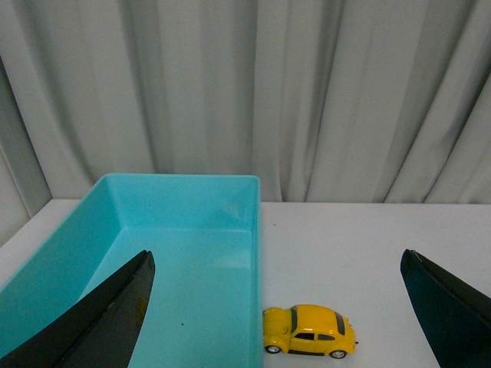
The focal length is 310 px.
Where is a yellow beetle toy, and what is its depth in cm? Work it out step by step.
Position in the image: (308, 330)
Edge pixels: (307, 353), (312, 304)
Size in pixels = sqrt((312 - 307)^2 + (353 - 304)^2) = 49 px
Actual size: about 5.0 cm
Distance from the camera = focal length * actual size / size in pixels = 310 * 5.0 / 49 = 31.6 cm
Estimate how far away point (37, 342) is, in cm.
6.2
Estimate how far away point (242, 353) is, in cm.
32.4
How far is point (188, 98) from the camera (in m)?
0.465
